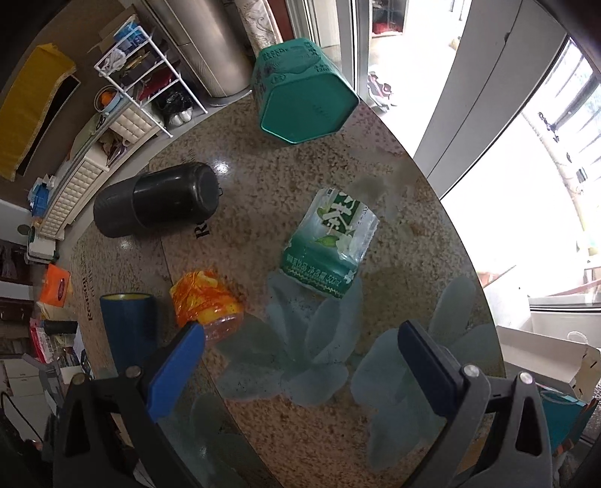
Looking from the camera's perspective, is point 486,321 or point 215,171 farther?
point 215,171

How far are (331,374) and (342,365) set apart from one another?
15mm

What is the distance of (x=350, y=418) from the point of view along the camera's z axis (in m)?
0.202

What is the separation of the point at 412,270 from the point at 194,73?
5.203 feet

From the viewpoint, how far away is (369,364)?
0.685 ft

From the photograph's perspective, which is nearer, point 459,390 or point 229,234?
point 459,390

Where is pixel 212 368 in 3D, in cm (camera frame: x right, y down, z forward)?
(-10.7, 13.3, 23.4)

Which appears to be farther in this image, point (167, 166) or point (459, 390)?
point (167, 166)

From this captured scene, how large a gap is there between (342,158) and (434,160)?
0.547m

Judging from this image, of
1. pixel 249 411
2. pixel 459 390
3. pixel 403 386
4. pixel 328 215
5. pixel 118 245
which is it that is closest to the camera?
pixel 459 390

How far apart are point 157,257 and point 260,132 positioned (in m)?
0.216

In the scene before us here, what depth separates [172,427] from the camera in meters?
0.230

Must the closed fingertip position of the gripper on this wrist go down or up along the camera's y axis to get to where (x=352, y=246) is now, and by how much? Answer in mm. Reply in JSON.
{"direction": "up", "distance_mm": 43}

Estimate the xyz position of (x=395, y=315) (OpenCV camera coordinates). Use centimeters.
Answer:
(9.2, 6.0, 21.2)

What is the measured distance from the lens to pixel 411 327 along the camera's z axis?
96 millimetres

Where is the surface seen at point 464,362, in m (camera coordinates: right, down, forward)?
(0.180, 0.119, 0.190)

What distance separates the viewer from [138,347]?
205 millimetres

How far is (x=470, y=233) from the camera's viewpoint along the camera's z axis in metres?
0.745

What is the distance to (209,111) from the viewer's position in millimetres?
1231

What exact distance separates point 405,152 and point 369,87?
37.89 inches

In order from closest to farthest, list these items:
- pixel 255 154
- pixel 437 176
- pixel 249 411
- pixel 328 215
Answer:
1. pixel 328 215
2. pixel 249 411
3. pixel 255 154
4. pixel 437 176

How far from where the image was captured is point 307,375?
0.711 ft

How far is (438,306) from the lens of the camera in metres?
0.206

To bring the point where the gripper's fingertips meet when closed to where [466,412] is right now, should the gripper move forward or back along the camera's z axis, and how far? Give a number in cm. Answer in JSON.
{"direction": "back", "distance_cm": 8.5}

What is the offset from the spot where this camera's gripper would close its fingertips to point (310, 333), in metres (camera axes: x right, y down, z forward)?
(0.006, 0.042, 0.094)

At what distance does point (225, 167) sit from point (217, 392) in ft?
0.915

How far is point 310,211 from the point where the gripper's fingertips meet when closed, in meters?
0.098
